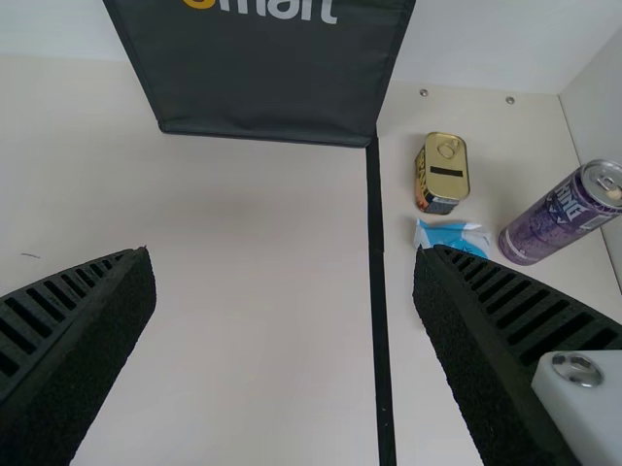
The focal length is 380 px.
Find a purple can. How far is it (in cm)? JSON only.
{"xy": [586, 199], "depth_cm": 35.3}
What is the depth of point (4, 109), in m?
0.523
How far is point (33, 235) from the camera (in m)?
0.449
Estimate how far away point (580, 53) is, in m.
0.544
